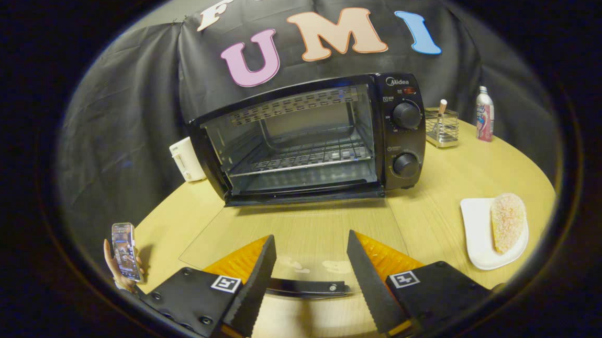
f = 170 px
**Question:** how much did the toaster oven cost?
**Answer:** can't tell from the photo

**Question:** Need to know the nearer one: the point at (275, 136) or the wooden table at (445, 185).
**Answer:** Comparing the point at (275, 136) with the wooden table at (445, 185), the nearer to the camera is the wooden table at (445, 185).

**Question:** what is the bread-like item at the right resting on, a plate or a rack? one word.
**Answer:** plate

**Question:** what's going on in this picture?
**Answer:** a two-fingered gripper is in front of a black toaster oven on a light wooden table, with a few other items around it and colorful letters on a dark cloth behind.

**Question:** Need depth of the toaster oven at (309, 138) from the camera. Use millimetres.
**Answer:** The distance between the lens and the toaster oven at (309, 138) is 449 mm.

